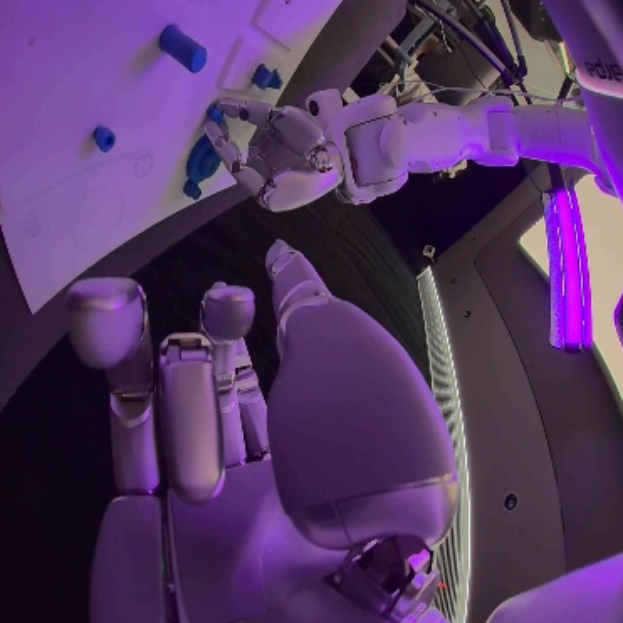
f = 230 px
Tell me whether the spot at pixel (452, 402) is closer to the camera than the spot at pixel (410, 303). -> Yep
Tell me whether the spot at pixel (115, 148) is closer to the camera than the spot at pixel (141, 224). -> Yep
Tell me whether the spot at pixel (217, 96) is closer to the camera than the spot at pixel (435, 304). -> Yep
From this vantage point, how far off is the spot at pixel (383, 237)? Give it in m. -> The camera sees the spot at pixel (383, 237) at a depth of 2.68 meters.
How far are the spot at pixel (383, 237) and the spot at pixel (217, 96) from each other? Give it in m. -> The spot at pixel (383, 237) and the spot at pixel (217, 96) are 2.72 meters apart.
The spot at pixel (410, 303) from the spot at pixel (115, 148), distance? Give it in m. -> Measured point to point, the spot at pixel (410, 303) and the spot at pixel (115, 148) are 2.69 meters apart.
